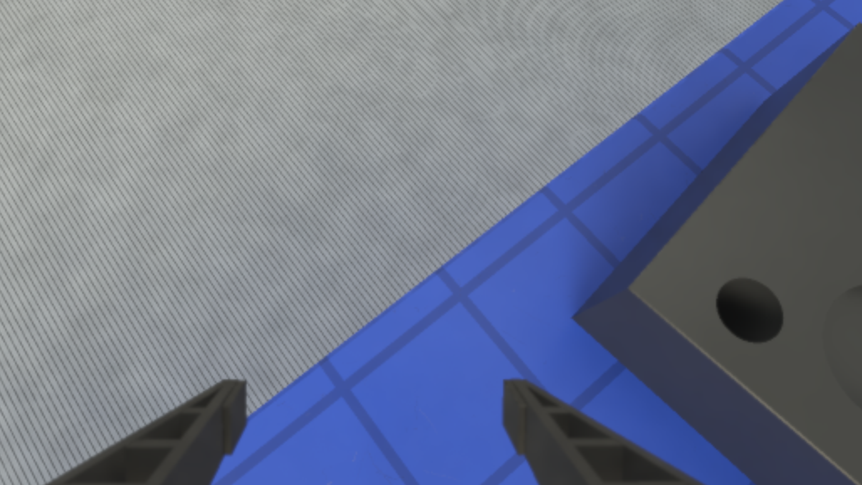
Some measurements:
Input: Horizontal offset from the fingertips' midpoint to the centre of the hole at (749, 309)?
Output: 116 mm.
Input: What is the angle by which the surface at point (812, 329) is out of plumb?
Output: 90 deg.
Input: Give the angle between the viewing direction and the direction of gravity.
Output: 18 deg.
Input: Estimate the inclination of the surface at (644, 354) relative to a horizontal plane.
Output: 90 deg.
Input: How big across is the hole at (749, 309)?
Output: 20 mm.
